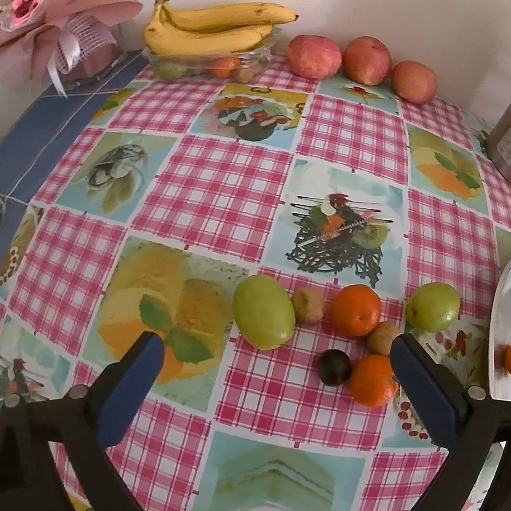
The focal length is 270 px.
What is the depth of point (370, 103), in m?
0.315
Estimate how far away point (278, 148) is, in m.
0.268
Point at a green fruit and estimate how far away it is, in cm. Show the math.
Position in the image: (263, 309)
Edge pixels: (248, 277), (278, 346)
Span in the image = sqrt((278 - 248)^2 + (346 - 277)^2) = 75 px
Real span ≈ 4.9 cm
Depth = focal length * real span / span in the image = 270 * 4.9 / 75 = 17.6 cm
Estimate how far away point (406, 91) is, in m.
0.316
